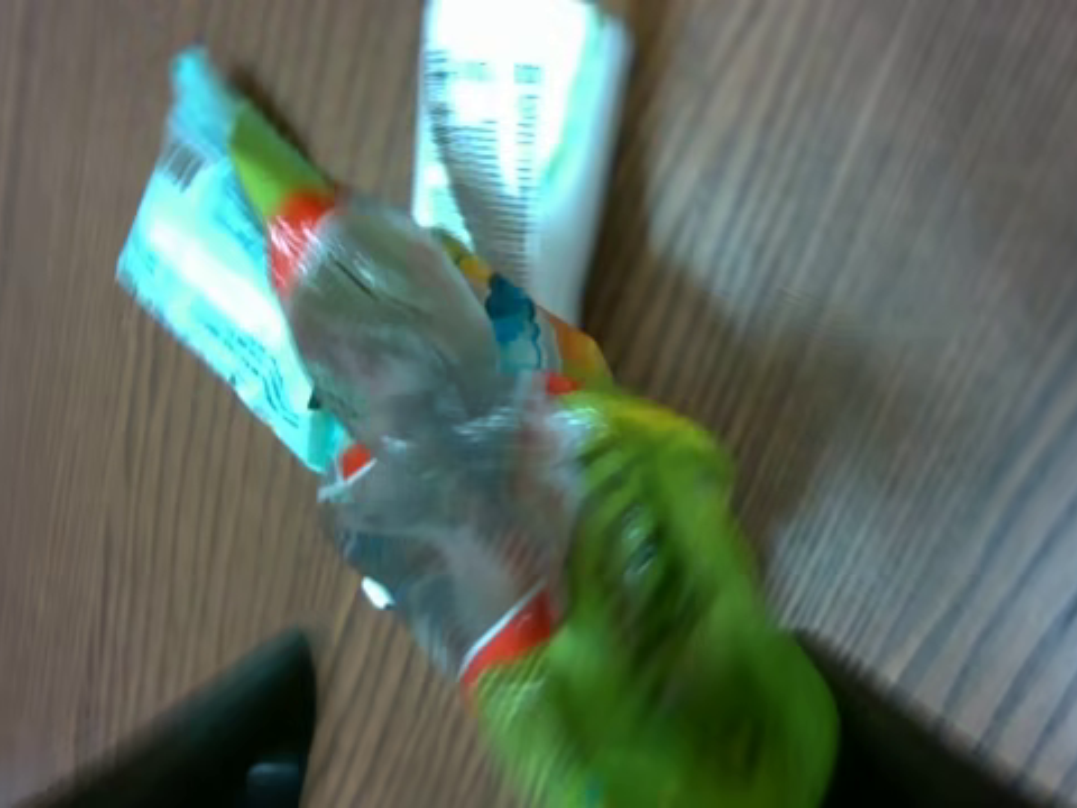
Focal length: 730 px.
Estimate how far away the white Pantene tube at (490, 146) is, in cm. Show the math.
Real span ≈ 5.0 cm
Endpoints: (417, 134), (610, 167)
Apparent span = √((610 − 417)² + (167 − 134)²) = 196 px
Depth = focal length × real span ÷ apparent span = 730 × 5.0 ÷ 196 = 18.6 cm
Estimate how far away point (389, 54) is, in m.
0.222
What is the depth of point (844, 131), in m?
0.178
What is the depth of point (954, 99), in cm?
16.9
